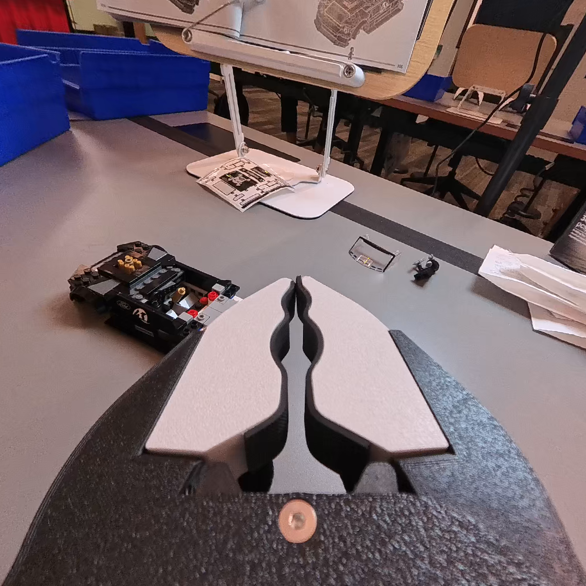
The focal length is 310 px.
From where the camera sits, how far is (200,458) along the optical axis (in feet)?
0.205

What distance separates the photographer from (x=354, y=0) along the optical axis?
1.043 feet

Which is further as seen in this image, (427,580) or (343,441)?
(343,441)

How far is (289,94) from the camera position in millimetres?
1804

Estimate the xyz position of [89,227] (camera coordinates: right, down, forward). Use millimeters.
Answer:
(-210, -68, 331)

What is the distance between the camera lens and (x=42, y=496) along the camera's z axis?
15.3cm

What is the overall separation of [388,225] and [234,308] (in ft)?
1.218

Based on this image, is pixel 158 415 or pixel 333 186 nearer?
pixel 158 415

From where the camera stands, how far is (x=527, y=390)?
0.795 ft

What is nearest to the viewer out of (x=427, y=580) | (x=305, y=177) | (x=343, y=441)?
(x=427, y=580)

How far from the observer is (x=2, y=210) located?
1.093ft

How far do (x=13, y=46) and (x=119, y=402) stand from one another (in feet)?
2.092

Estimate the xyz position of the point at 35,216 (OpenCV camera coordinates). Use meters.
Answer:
(-0.265, -0.079, 0.332)

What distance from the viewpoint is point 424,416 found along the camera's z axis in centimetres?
6.9

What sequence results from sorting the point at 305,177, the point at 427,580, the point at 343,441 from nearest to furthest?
1. the point at 427,580
2. the point at 343,441
3. the point at 305,177

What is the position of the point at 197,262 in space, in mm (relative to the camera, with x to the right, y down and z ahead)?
(-93, -30, 311)

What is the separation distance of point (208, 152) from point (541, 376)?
55.1cm

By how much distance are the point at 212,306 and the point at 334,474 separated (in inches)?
5.40

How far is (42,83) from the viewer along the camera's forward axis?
44.9cm

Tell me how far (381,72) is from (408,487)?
396 millimetres

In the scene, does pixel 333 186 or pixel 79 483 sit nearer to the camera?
pixel 79 483

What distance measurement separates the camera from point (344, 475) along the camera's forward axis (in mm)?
73

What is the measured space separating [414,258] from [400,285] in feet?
0.220
